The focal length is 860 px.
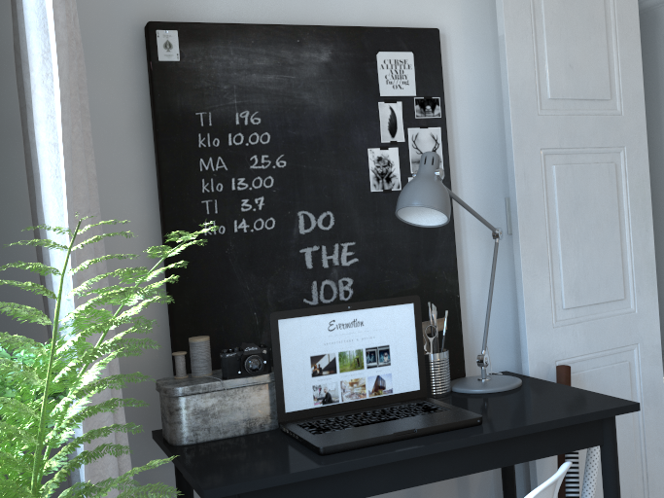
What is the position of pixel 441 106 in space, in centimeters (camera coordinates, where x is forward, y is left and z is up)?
(283, -36, 47)

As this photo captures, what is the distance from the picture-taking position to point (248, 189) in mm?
2599

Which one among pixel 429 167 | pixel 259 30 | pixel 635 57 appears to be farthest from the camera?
pixel 635 57

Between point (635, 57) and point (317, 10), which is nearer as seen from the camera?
point (317, 10)

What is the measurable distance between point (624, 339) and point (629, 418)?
285 mm

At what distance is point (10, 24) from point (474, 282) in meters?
1.64

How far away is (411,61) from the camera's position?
280cm

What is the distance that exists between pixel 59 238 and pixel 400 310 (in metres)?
1.01

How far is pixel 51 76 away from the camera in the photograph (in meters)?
1.74

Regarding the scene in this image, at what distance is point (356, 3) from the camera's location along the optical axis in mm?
2786

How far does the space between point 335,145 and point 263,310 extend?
1.84 ft

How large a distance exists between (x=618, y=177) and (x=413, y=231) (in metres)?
0.84

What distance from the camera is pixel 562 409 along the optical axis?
224 cm

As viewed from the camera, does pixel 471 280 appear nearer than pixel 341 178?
No

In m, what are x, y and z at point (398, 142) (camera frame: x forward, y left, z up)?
(2.78, -0.21, 0.34)

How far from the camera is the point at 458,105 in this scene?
2.92m

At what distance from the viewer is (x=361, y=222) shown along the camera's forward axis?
273 centimetres

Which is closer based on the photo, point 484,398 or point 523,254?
point 484,398

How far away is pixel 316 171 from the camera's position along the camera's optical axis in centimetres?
268

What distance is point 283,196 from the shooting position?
2637 millimetres

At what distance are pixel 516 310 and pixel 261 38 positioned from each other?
1.28 metres

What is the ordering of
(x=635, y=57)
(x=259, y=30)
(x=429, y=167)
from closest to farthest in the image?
1. (x=429, y=167)
2. (x=259, y=30)
3. (x=635, y=57)

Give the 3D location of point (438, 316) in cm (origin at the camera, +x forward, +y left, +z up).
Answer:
(283, -35, -22)
